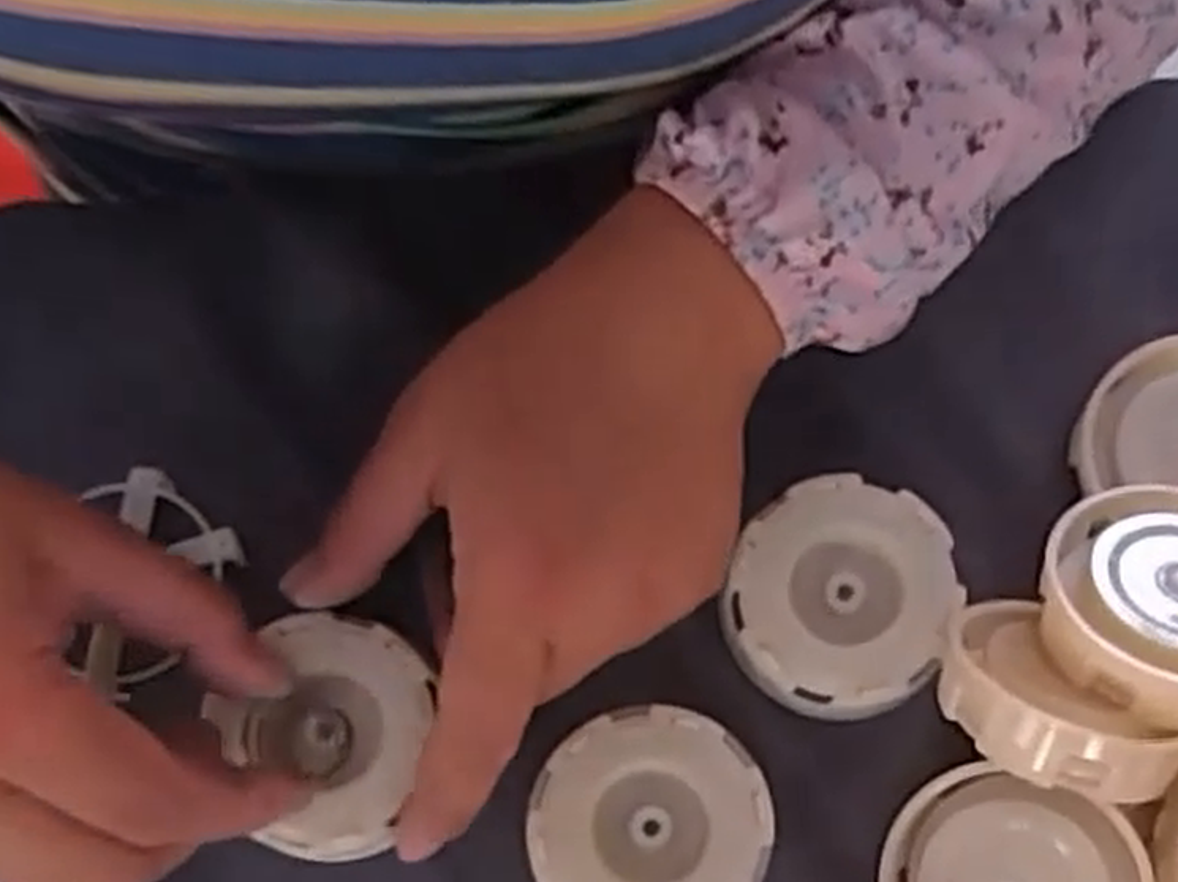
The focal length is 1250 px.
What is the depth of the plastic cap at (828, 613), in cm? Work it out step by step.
Endpoints: (842, 473), (842, 722)
Real span ≈ 7.0 cm
Span in pixels = 722 - 473 = 249 px
Distance from the camera = focal length · real span / span in pixels = 1250 · 7.0 / 249 = 35.1 cm
